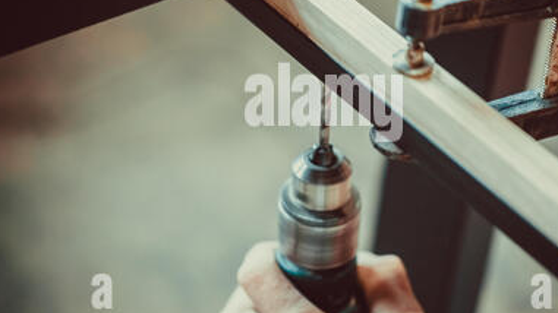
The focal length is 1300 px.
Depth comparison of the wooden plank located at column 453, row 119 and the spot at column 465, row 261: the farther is the spot at column 465, row 261.
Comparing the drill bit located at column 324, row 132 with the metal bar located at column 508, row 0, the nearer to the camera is the metal bar.
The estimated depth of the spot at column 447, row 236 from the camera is 45.5 inches.
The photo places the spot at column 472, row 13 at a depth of 28.4 inches.
